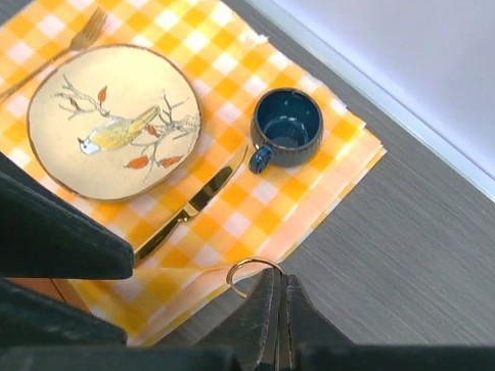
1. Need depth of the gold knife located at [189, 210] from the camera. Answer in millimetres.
I'd say 475 millimetres.
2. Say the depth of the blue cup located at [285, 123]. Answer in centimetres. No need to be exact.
Estimated at 50 centimetres.
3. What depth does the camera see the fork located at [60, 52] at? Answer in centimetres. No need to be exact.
About 50 centimetres from the camera.
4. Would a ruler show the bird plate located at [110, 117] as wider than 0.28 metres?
Nope.
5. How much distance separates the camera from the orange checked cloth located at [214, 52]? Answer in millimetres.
521 millimetres.
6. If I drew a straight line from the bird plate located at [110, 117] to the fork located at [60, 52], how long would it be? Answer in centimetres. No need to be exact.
About 12 centimetres apart.
